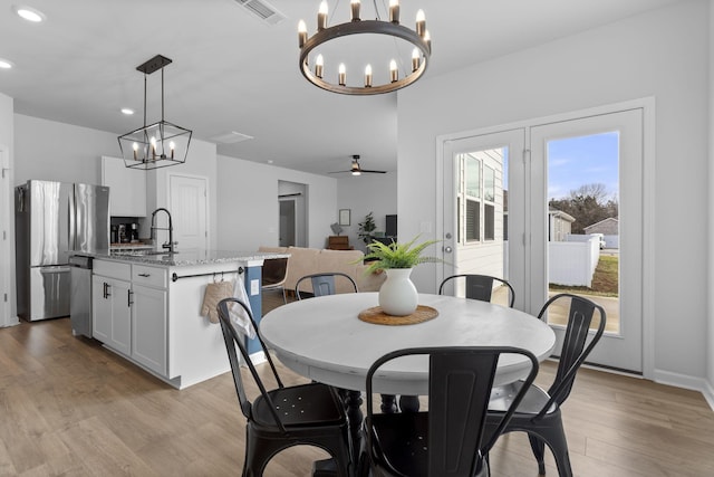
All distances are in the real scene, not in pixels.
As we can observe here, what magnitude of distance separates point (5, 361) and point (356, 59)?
4.02 m

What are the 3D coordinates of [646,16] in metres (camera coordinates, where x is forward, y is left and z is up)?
(2.62, -2.10, 1.61)

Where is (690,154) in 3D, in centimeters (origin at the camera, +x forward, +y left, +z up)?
(250, -231, 58)

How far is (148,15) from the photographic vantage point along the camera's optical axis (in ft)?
8.69

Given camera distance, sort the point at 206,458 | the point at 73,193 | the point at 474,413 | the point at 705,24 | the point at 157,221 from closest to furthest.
the point at 474,413 → the point at 206,458 → the point at 705,24 → the point at 73,193 → the point at 157,221

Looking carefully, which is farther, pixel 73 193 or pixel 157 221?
pixel 157 221

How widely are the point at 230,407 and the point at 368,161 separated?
6469 millimetres

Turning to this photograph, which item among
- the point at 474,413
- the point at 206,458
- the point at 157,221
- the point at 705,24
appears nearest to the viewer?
the point at 474,413

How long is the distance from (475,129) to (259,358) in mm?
2863

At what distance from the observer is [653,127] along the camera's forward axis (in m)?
2.60

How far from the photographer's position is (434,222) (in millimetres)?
3670

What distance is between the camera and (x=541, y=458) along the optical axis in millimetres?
1663

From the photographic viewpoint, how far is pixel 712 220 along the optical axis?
236 centimetres

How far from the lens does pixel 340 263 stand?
523 centimetres

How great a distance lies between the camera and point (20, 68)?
349 cm

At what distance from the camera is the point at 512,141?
322 centimetres

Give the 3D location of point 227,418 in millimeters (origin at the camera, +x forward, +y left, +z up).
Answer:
(2166, 781, -1080)

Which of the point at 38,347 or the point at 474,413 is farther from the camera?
the point at 38,347

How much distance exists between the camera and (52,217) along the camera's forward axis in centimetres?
448

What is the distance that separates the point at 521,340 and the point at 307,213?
836 centimetres

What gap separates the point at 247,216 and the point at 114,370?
5.26 meters

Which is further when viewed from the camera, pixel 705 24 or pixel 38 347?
pixel 38 347

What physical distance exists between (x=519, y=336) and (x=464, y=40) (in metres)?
2.64
